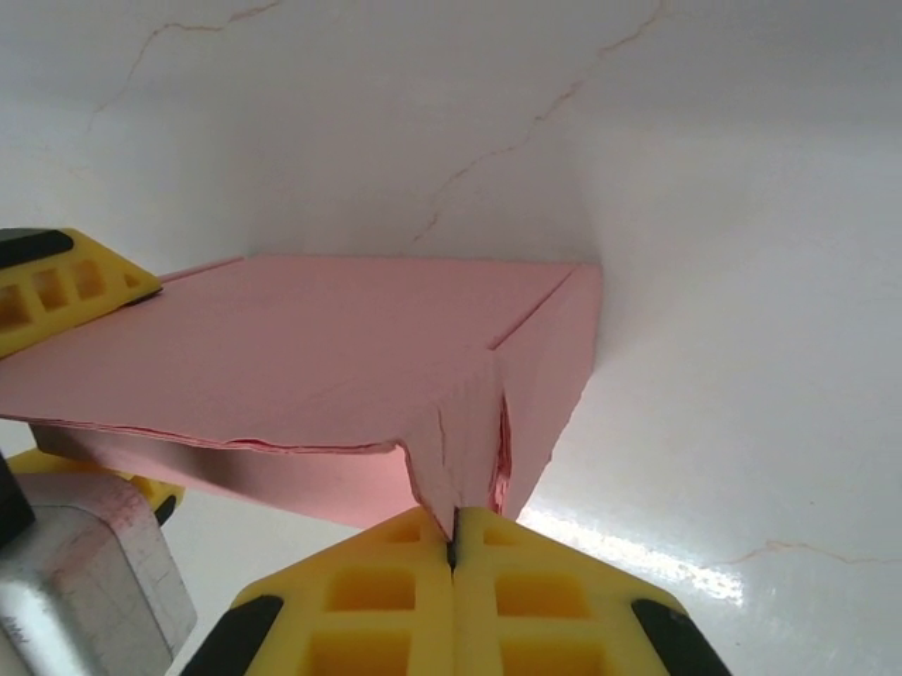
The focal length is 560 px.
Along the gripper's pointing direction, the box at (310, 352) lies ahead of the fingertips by 3.2 centimetres.
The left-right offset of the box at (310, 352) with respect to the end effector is 3.0 centimetres to the left.
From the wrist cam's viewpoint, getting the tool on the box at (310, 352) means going up.
